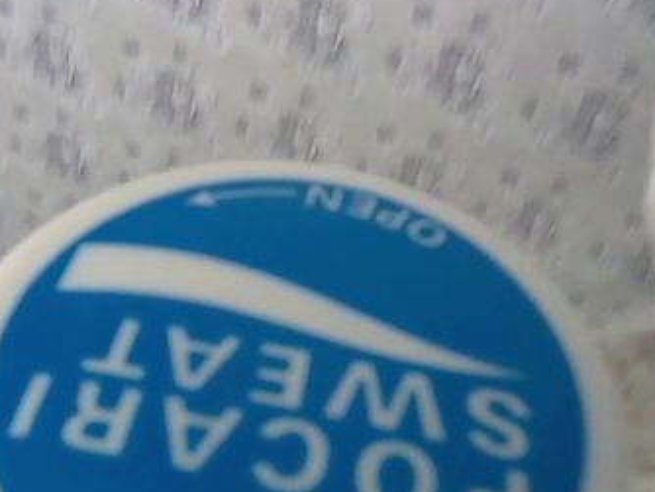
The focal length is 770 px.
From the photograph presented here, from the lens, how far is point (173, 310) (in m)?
0.064

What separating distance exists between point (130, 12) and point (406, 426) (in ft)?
1.526

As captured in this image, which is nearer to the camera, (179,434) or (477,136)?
(179,434)

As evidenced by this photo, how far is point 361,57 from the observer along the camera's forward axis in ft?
1.563

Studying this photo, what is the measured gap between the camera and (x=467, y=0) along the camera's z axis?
44.2 centimetres

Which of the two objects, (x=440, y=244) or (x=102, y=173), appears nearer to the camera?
(x=440, y=244)

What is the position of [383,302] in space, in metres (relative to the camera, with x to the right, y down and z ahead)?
(0.005, 0.005, 0.068)

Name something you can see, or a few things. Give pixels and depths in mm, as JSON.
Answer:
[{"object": "blue cap", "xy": [265, 434], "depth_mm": 58}]

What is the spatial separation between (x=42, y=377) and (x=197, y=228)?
0.81 inches

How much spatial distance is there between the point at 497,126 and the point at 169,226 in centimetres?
44.6

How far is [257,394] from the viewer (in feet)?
0.197

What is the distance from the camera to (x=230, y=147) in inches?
21.39

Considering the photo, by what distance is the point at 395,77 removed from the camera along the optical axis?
0.483 m

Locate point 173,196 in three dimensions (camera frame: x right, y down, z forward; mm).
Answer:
(-15, -5, 74)

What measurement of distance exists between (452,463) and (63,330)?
0.108 ft

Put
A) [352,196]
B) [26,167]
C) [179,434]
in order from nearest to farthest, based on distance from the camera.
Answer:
[179,434]
[352,196]
[26,167]

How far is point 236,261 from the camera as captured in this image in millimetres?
69

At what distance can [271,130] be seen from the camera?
0.527 m
